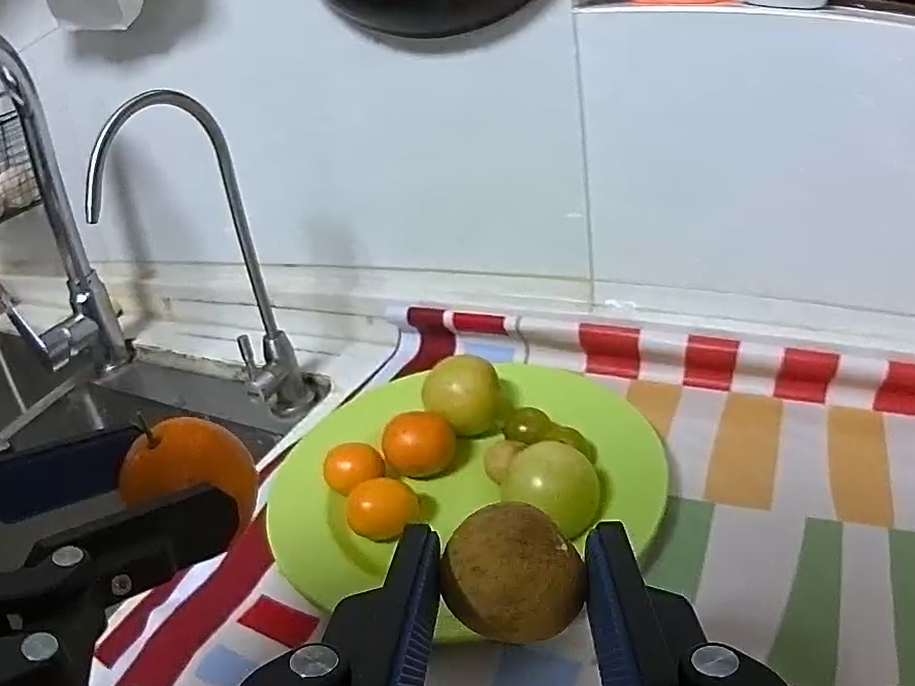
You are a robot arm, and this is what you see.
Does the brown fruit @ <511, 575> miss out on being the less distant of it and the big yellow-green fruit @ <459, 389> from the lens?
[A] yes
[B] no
[B]
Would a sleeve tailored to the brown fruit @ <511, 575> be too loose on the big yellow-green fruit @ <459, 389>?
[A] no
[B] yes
[A]
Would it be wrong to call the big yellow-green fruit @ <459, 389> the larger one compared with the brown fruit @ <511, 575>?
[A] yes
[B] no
[B]
